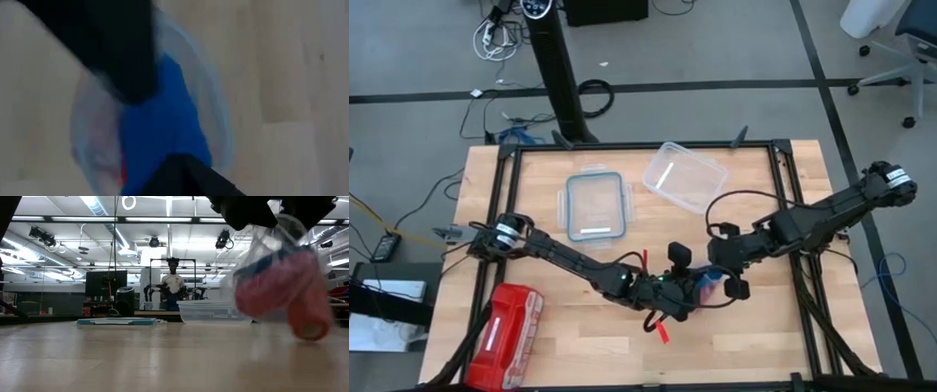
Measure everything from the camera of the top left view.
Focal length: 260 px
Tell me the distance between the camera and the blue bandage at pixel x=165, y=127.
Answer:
11.1 cm
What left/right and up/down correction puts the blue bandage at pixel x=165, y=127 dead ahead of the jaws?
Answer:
0.6 cm left, 1.4 cm up
